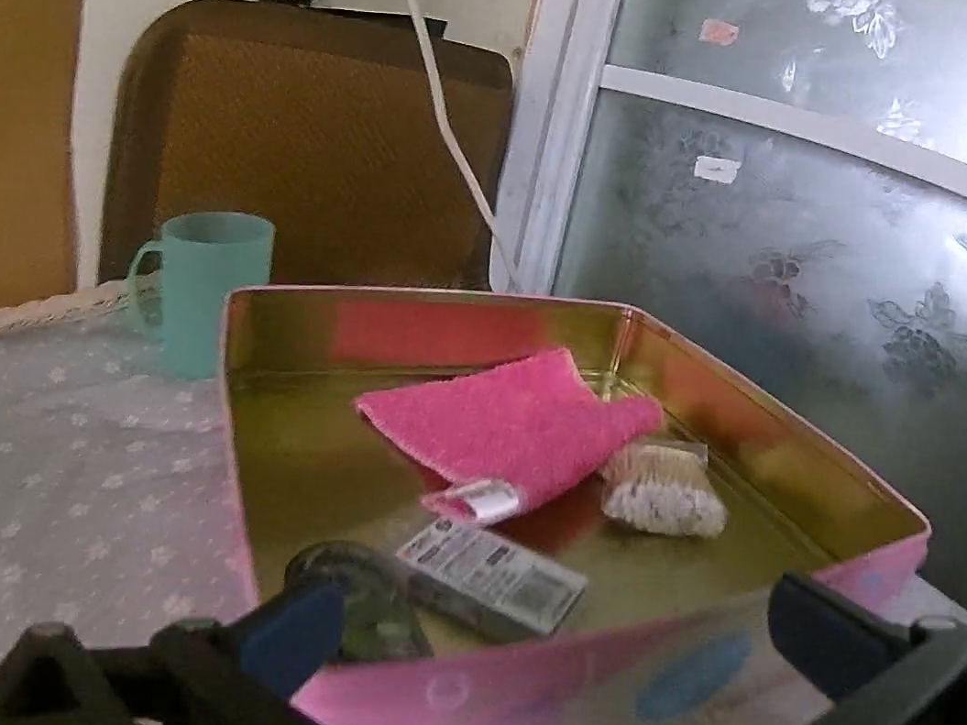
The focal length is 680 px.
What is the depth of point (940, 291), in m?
0.42
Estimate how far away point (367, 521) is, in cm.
31.3
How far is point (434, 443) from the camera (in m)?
0.38
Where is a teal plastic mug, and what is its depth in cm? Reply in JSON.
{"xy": [210, 287], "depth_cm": 38.5}
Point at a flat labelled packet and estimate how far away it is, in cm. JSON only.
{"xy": [494, 571], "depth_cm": 28.1}
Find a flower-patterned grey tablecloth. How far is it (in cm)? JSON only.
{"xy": [17, 488], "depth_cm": 26.0}
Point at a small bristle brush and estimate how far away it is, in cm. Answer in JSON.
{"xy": [664, 493], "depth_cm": 35.6}
